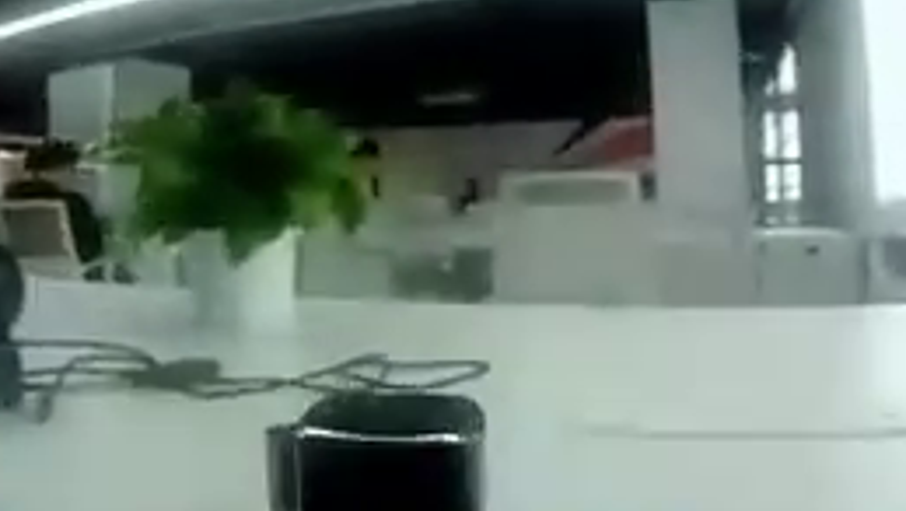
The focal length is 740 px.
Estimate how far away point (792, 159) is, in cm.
502.0
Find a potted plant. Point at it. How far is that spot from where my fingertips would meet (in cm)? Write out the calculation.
Where the fingertips would meet: pixel (512, 489), depth: about 12.8 cm
Potted plant: pixel (243, 166), depth: about 83.0 cm
Ahead = object depth - fingertip depth = 83.0 - 12.8 = 70.2 cm
Right of the fingertips: about -25.1 cm
Down from the fingertips: about -8.0 cm
Distance = sqrt(ahead^2 + right^2 + down^2) = sqrt(70.2^2 + (-25.1)^2 + (-8.0)^2) = 75.0 cm
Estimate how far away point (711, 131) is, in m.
4.988
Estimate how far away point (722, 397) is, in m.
0.568
